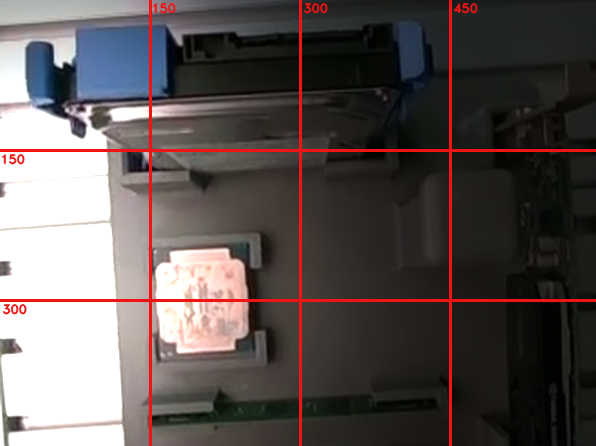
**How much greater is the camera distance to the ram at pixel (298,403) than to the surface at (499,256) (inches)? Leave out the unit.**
5.0

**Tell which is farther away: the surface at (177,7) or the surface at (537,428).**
surface at (177,7)

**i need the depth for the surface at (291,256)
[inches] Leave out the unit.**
13.9

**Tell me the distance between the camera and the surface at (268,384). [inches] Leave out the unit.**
13.8

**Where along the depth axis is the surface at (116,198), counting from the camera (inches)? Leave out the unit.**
14.2

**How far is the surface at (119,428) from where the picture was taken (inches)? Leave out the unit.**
14.2

